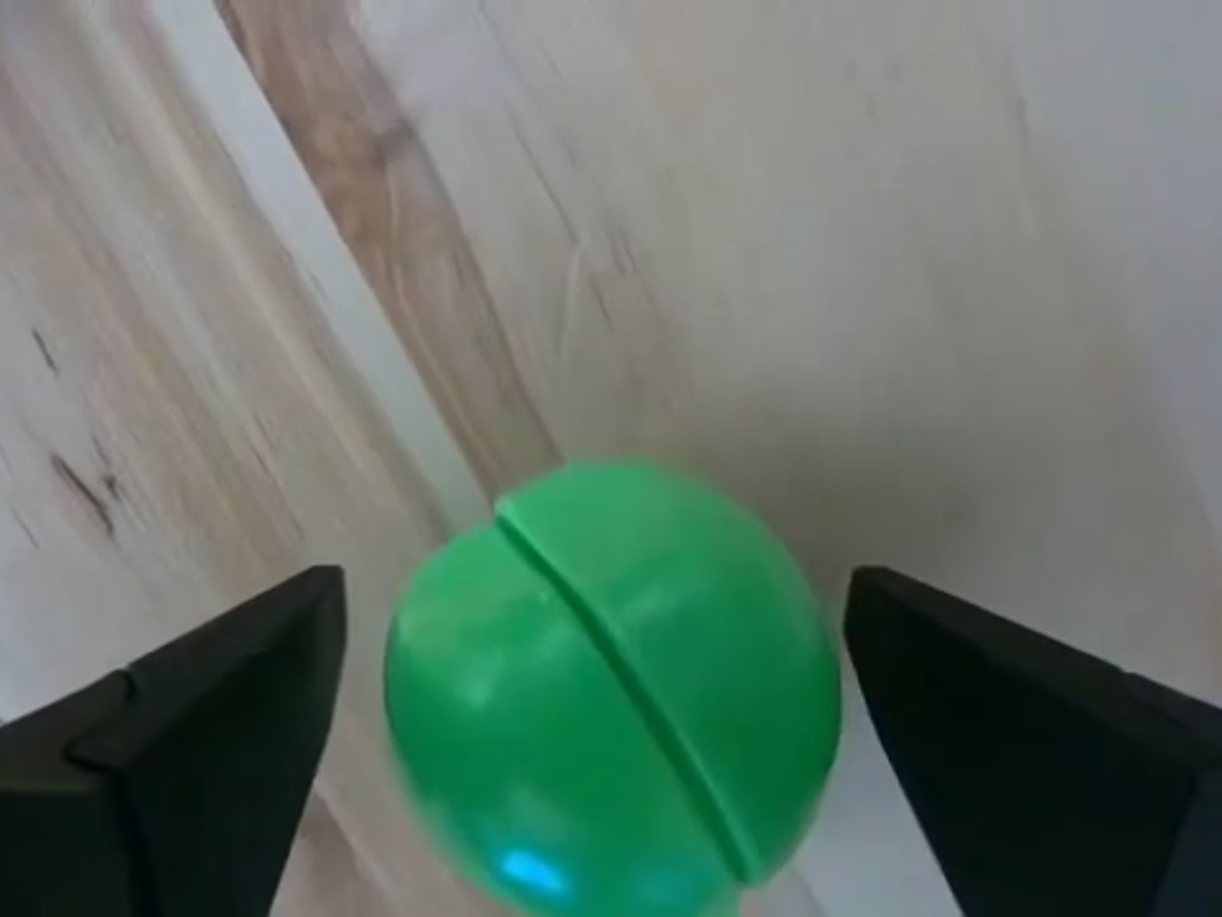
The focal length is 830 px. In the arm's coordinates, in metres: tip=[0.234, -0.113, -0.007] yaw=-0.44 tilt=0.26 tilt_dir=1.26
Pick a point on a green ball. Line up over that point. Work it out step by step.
Green ball: pixel (609, 689)
Where the gripper would land: (617, 609)
Error right in the picture ≈ -0.002 m
Error up in the picture ≈ 0.000 m
Picture right, in the arm's axes = (cos(yaw), sin(yaw)) = (cos(-0.44), sin(-0.44)) = (0.905, -0.426)
Picture up, in the arm's axes = (-sin(yaw), cos(yaw)) = (0.426, 0.905)
Move = error right × picture right + error up × picture up = -0.002 × (0.905, -0.426) + 0.000 × (0.426, 0.905) = (-0.002, 0.001) m
Target = tip + move = (0.234, -0.113) + (-0.002, 0.001) = (0.232, -0.112) m
Length of the move = √((-0.002)² + 0.001²) = 0.002 m
Lined up to begin with (within 0.02 m)? 0.002 < 0.02, so yes
